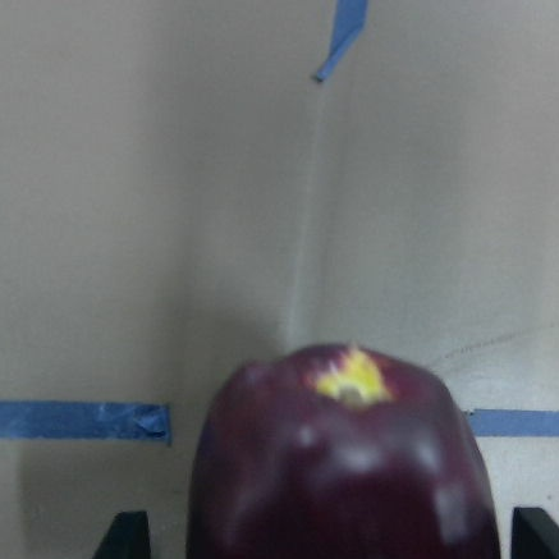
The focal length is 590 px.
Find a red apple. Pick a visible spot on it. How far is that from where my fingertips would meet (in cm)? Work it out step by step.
Where the fingertips would meet: pixel (325, 522), depth ≈ 16.0 cm
Red apple: pixel (343, 499), depth ≈ 14.3 cm
Forward = object depth − fingertip depth = 14.3 − 16.0 = -1.7 cm
Right of the fingertips ≈ 0.3 cm
Down from the fingertips ≈ -1.2 cm
Straight-line distance = √(forward² + right² + down²) = √((-1.7)² + 0.3² + (-1.2)²) = 2.1 cm
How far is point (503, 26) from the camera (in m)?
0.19
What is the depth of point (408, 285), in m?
0.19
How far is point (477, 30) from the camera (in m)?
0.19
